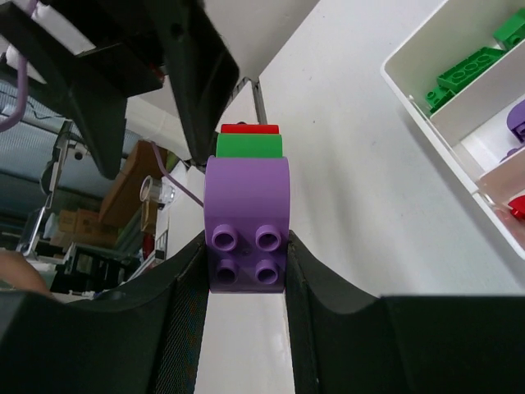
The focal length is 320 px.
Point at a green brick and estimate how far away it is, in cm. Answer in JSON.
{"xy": [232, 145], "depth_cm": 15.3}
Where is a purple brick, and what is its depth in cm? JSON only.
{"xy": [247, 190], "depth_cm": 11.9}
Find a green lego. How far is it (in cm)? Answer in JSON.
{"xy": [509, 34], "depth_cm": 32.3}
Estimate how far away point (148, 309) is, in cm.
6.6
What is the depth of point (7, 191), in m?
4.33
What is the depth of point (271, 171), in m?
0.12
